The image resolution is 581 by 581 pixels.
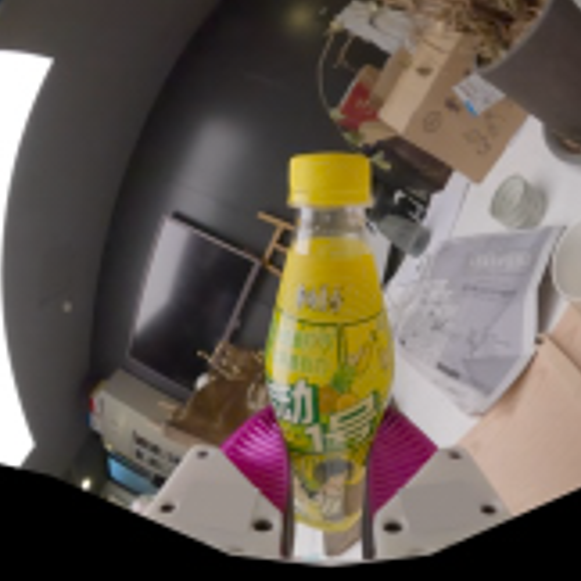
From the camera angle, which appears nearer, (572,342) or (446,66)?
(572,342)

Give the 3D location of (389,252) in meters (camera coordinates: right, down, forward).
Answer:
(0.551, -0.213, 1.697)

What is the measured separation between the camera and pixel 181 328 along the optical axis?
2710 millimetres

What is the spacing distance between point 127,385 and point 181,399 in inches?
25.22

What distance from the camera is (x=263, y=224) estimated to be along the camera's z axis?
7.901 ft

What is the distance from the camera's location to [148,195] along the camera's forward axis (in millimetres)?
2446

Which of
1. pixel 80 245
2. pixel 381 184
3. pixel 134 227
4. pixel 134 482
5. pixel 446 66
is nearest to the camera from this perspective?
pixel 446 66

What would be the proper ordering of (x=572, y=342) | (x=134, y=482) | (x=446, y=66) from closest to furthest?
1. (x=572, y=342)
2. (x=446, y=66)
3. (x=134, y=482)

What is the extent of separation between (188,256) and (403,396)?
88.88 inches

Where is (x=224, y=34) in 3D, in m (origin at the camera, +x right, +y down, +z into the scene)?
(-0.656, -2.144, 1.929)

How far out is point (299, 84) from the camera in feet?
6.668

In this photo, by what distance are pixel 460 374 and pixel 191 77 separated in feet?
9.120

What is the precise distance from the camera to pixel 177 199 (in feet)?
7.964

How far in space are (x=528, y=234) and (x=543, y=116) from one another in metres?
0.174

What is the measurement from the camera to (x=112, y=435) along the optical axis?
3.043 m

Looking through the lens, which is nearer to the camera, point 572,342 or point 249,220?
point 572,342

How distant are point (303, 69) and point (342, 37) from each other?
0.428 meters

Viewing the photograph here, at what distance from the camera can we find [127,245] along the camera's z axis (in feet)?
8.597

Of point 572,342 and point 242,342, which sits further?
point 242,342

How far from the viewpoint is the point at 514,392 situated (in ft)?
0.944

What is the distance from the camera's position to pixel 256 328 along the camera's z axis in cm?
270.2

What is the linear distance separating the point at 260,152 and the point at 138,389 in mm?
2690

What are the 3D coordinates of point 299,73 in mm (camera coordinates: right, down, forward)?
(15, -1670, 2003)
